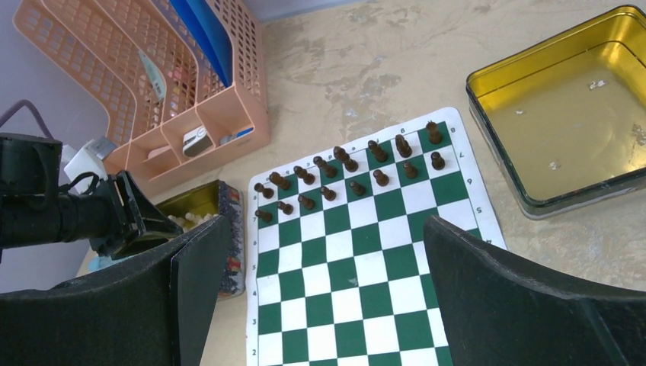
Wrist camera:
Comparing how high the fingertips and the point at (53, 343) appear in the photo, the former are higher.
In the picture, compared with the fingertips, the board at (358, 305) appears lower.
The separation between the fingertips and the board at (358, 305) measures 270mm.
